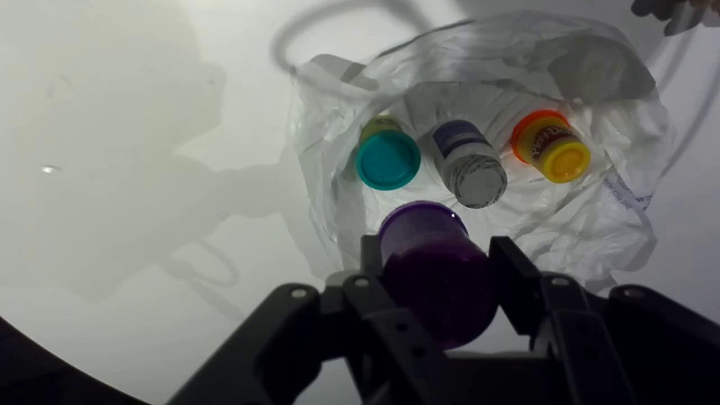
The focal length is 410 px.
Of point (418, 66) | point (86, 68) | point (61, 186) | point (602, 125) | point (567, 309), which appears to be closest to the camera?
point (567, 309)

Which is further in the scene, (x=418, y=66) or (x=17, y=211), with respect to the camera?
(x=17, y=211)

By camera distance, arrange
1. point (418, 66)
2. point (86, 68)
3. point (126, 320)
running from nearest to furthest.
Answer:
1. point (418, 66)
2. point (86, 68)
3. point (126, 320)

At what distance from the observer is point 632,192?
356mm

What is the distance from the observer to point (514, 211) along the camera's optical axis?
0.41 m

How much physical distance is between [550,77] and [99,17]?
34.4cm

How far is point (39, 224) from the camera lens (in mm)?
390

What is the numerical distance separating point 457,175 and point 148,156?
0.26m

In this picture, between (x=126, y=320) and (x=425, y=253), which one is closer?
(x=425, y=253)

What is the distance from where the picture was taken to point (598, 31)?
0.28 meters

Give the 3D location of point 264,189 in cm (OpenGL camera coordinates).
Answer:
(-9.1, 1.5, -38.9)

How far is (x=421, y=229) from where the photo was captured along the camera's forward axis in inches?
6.39

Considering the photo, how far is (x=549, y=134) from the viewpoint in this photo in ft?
1.12

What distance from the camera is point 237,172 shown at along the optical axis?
377 mm

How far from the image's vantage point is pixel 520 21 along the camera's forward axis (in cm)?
28.5

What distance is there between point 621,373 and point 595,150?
33.7 centimetres

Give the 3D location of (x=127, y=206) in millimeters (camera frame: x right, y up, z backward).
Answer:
(-220, -2, -388)

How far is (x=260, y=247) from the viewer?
0.43m

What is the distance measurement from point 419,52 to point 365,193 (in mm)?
152

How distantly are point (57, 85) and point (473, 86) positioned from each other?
332 mm

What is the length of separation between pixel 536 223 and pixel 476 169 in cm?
15.6

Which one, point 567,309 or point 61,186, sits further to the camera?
point 61,186

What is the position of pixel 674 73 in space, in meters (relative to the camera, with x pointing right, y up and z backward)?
(0.272, 0.114, -0.359)
